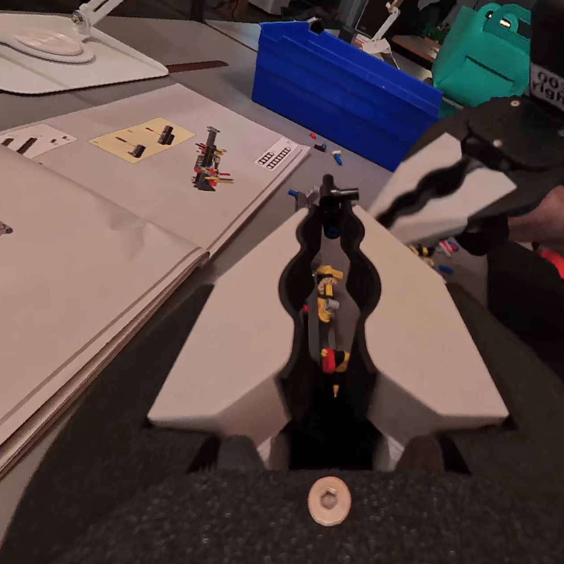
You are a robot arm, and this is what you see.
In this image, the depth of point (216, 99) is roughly 491 millimeters.
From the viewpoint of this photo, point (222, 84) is 540 millimeters away.
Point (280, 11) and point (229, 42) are 5075 millimeters apart.
